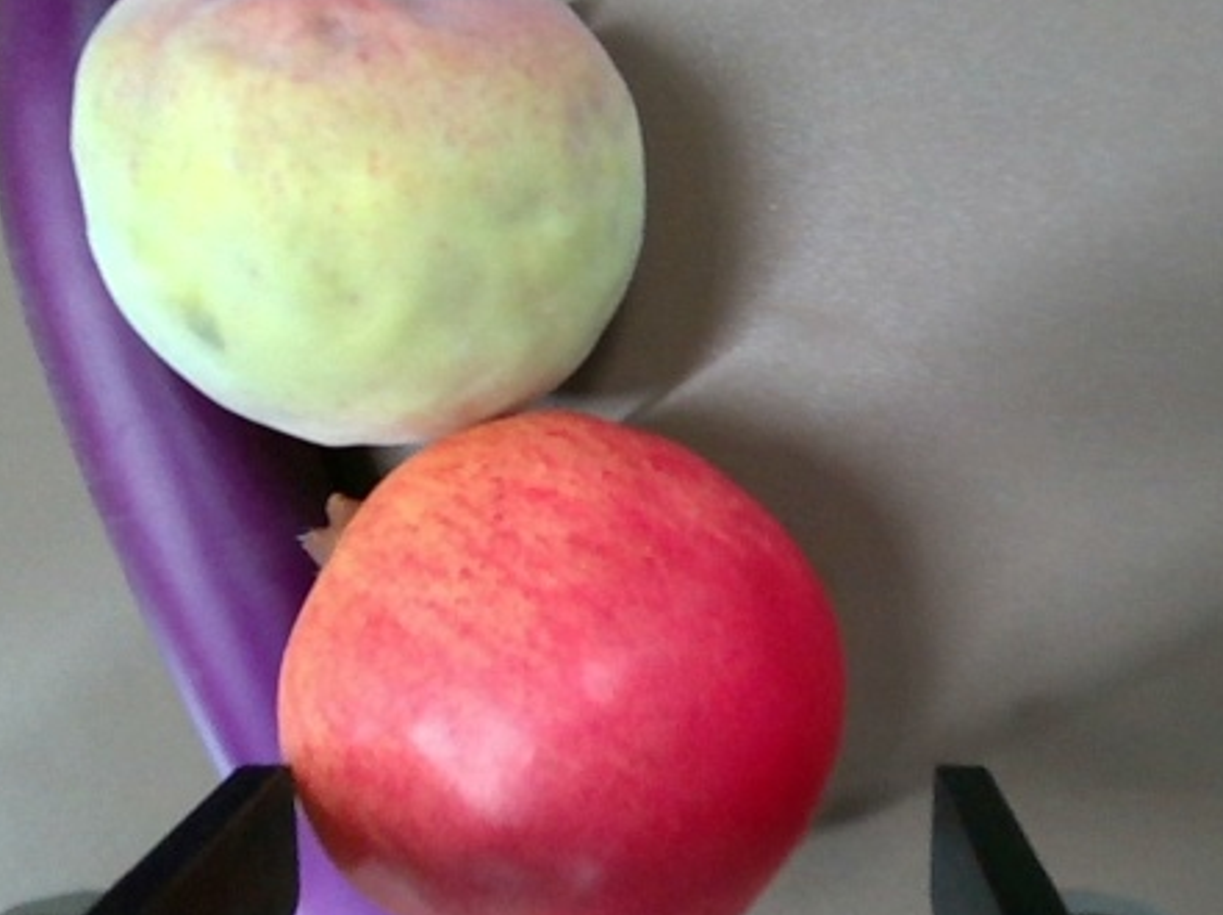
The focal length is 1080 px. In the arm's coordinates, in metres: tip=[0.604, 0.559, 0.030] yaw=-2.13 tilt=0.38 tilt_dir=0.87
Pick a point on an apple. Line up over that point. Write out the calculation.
Apple: at (567, 697)
Where the gripper would land: (627, 785)
Gap right in the image ≈ 0.010 m (measured in the arm's xy plane; from this camera angle, the point appears left of the landing spot)
Gap up in the image ≈ 0.026 m
Image right, in the arm's axes = (cos(yaw), sin(yaw)) = (cos(-2.13), sin(-2.13)) = (-0.531, -0.848)
Image up, in the arm's axes = (-sin(yaw), cos(yaw)) = (0.848, -0.531)
Move = gap right * image right + gap up * image up = 0.010 * (-0.531, -0.848) + 0.026 * (0.848, -0.531) = (0.017, -0.022) m
Target = tip + move = (0.604, 0.559) + (0.017, -0.022) = (0.621, 0.537) m
Distance to move = sqrt(0.017^2 + (-0.022)^2) = 0.028 m
Lined up already (within 0.02 m)? 0.028 >= 0.02, so no
